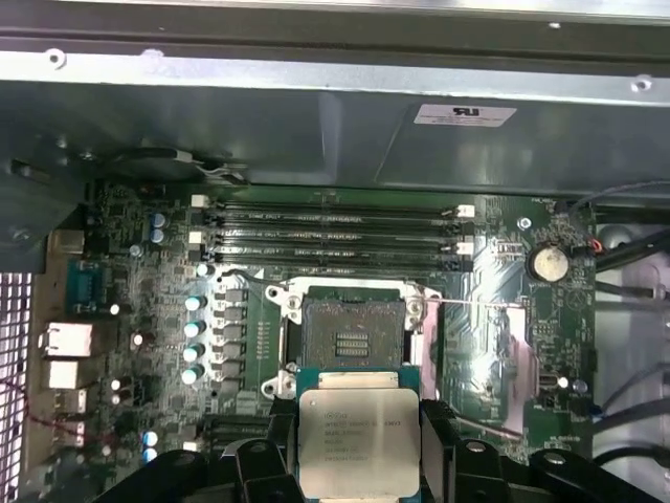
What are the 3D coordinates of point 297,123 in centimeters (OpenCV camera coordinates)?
(-1.2, -4.7, 14.6)

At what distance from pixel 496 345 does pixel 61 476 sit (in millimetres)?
254

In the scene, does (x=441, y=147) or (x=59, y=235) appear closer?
(x=441, y=147)

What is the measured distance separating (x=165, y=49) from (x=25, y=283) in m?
0.167

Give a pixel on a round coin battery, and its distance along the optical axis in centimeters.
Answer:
[548, 262], 23.9 centimeters

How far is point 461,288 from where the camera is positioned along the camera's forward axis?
0.244 metres

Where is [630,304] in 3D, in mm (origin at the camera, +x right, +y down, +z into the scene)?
(188, 30, 259)

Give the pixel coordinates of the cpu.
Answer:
[359,438]

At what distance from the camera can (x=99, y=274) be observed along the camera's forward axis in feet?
0.801

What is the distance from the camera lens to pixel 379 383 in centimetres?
15.2

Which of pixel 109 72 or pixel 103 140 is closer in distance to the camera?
pixel 109 72

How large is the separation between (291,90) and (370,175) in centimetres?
12.4

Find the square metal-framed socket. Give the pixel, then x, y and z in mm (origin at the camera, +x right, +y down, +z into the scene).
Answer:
[352,336], at (11, 46, 240)

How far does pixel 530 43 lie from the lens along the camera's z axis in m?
0.095

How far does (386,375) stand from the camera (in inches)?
6.03

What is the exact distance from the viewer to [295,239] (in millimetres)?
244

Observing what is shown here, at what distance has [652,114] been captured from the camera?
0.105 metres

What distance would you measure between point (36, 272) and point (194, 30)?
17.5 centimetres

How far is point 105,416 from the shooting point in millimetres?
237

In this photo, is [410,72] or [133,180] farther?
[133,180]
